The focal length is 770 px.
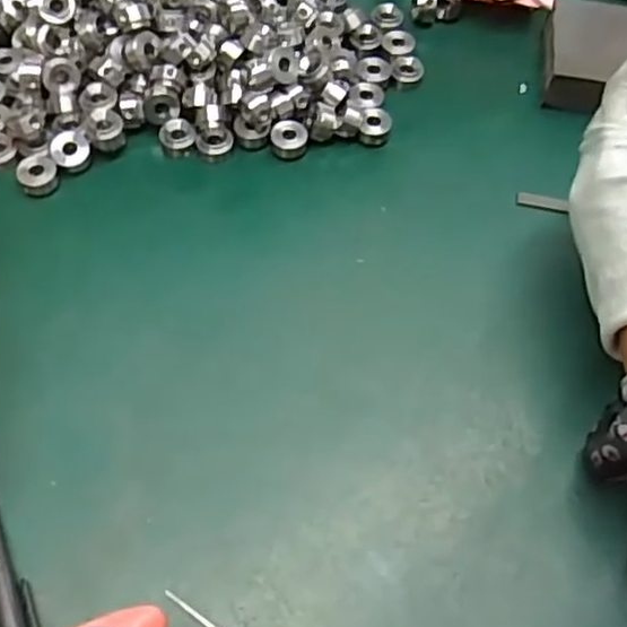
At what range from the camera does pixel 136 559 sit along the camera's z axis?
11.94 inches

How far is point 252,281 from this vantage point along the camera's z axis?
0.370 metres

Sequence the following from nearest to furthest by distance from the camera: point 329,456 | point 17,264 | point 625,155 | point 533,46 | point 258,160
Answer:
1. point 625,155
2. point 329,456
3. point 17,264
4. point 258,160
5. point 533,46

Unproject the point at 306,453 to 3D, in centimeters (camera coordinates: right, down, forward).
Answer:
(-0.3, 5.8, 33.0)

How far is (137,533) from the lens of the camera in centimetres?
30.8

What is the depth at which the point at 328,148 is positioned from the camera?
41.3 centimetres

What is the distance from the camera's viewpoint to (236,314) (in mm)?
360

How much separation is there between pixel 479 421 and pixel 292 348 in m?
0.088

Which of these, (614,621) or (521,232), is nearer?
(614,621)

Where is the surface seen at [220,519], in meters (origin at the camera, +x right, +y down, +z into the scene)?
(-0.037, 0.081, 0.314)

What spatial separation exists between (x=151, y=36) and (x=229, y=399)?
0.200 m

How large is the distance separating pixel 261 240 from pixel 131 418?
0.355 feet

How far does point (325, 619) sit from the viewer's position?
299 mm

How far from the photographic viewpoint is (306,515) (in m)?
0.317

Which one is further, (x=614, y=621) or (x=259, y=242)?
(x=259, y=242)

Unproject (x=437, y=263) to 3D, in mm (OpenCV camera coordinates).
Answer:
(61, -25, 378)

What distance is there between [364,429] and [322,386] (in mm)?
26

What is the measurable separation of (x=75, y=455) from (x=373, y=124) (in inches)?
8.78

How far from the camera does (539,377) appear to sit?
35.1cm

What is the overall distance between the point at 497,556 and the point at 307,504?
0.077 metres

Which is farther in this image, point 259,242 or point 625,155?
point 259,242

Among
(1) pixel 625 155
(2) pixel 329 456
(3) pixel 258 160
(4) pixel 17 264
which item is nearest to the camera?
(1) pixel 625 155

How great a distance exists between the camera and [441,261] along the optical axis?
380 mm
